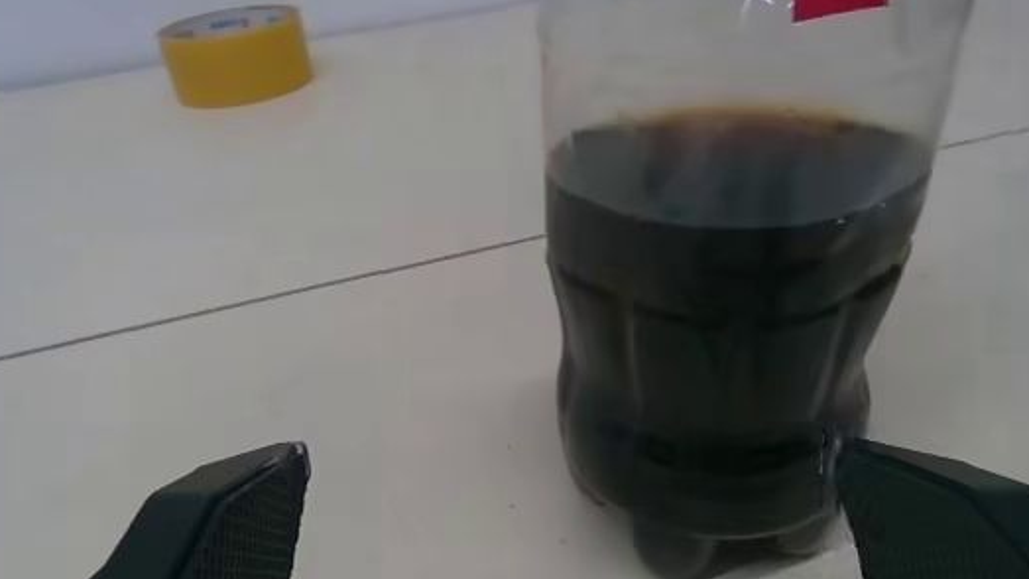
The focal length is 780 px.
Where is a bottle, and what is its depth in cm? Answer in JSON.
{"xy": [701, 266], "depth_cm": 11.3}
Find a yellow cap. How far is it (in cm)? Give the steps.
Position in the image: (229, 56)
Opposite edges: (170, 72), (306, 40)
Apparent size = sqrt((306 - 170)**2 + (72 - 40)**2) = 140 px
Actual size ~ 7.9 cm
Depth = focal length * actual size / apparent size = 780 * 7.9 / 140 = 44.0 cm
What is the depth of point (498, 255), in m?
0.27
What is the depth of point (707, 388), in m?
0.13
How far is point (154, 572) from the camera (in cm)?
6.5
